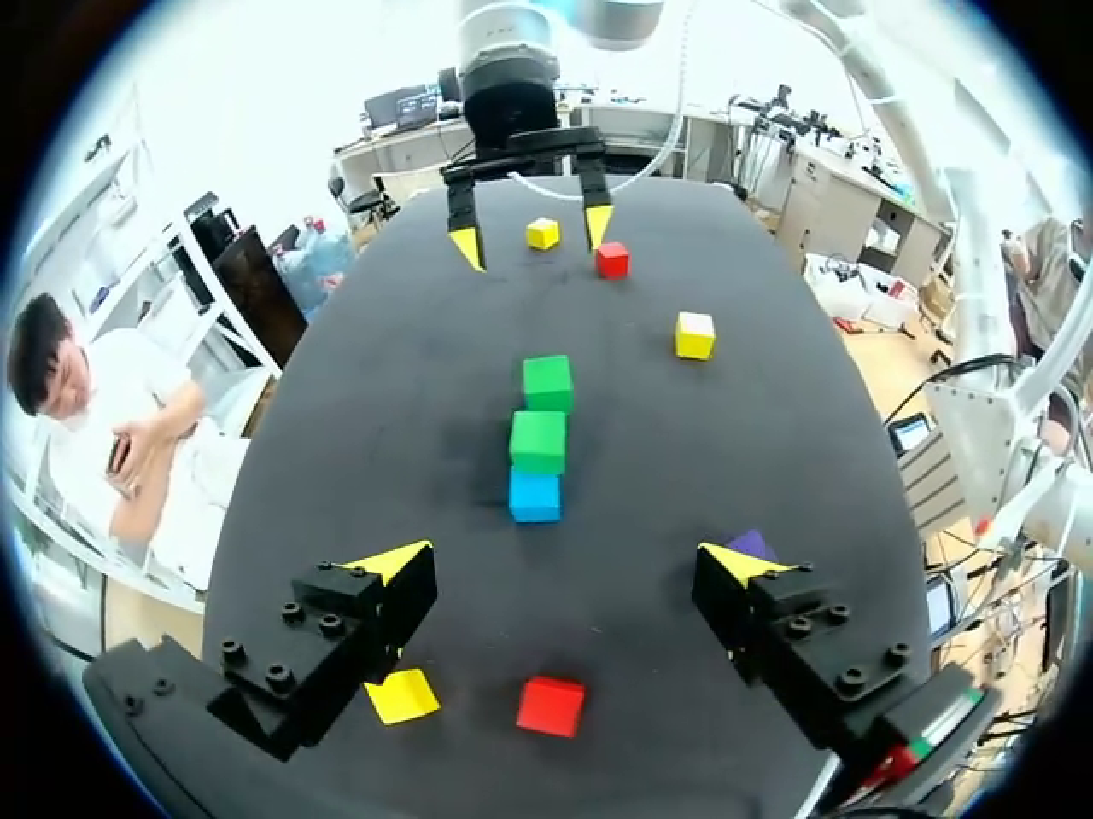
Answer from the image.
- Is the 5 centimetres finger gap too small to fit the green cube near (x=537, y=442)?
- no
- Image-space vertical direction needed to move the blue cube near (x=533, y=493) onto the red cube near (x=552, y=703): up or down?
- down
- Work out the camera-relative left/right, up/down and forward/back move that takes the green cube near (x=537, y=442) to the spot where the yellow cube near (x=695, y=336) is. Use cm.
- right by 13.3 centimetres, then up by 8.6 centimetres, then forward by 9.0 centimetres
- Camera-relative depth: does the red cube near (x=552, y=703) move closer or farther to get to the blue cube near (x=533, y=493)?
- farther
